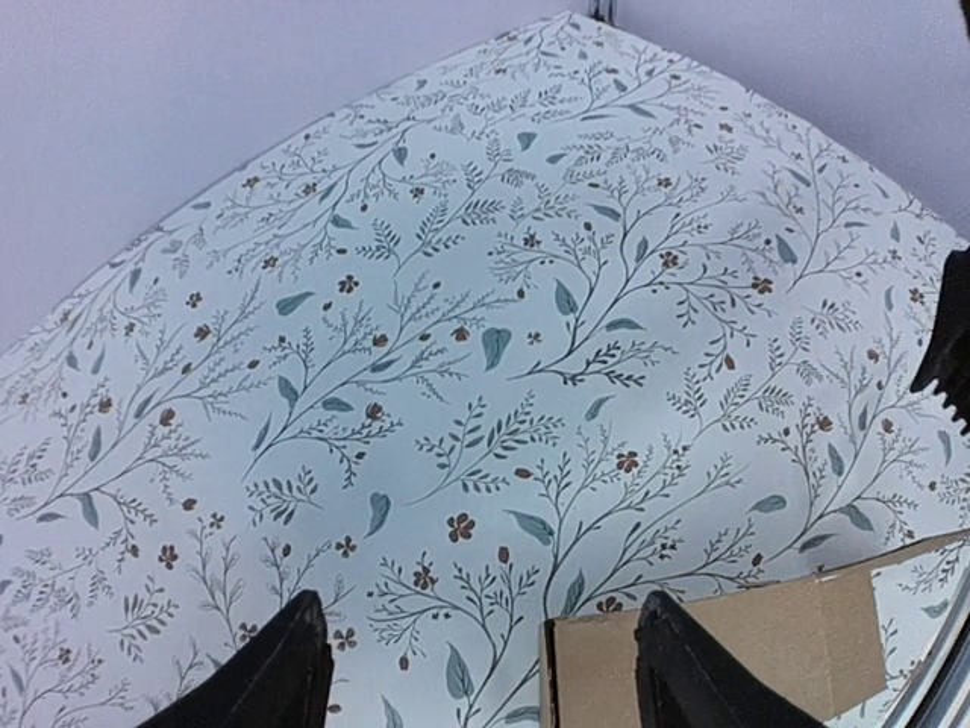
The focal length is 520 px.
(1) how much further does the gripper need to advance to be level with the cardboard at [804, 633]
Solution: Something like 3.0 cm.
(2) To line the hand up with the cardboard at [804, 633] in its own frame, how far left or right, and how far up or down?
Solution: It's 12.0 cm right and 7.0 cm down.
